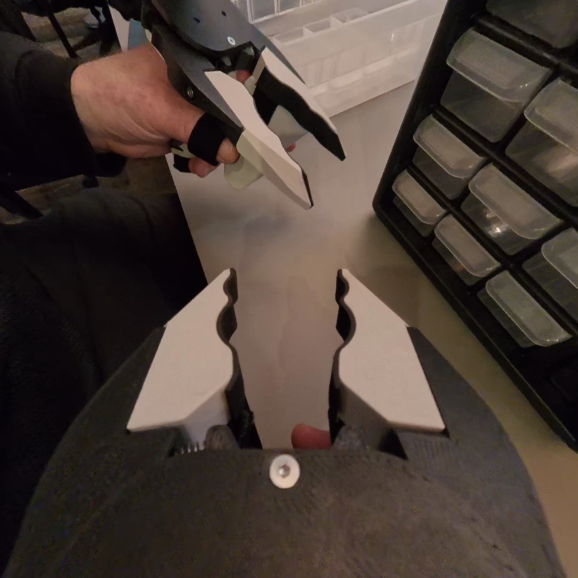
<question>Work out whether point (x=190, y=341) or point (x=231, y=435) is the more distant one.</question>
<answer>Point (x=190, y=341)</answer>
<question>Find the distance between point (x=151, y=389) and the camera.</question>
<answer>Around 7 cm</answer>
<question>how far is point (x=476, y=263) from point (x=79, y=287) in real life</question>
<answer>Around 35 cm</answer>
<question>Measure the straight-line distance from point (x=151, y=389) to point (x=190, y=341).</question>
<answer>Around 2 cm</answer>
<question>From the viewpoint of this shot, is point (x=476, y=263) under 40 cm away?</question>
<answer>Yes</answer>
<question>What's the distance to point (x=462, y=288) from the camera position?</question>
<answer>Around 23 cm</answer>
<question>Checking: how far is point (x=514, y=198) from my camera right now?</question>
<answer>Around 16 cm</answer>
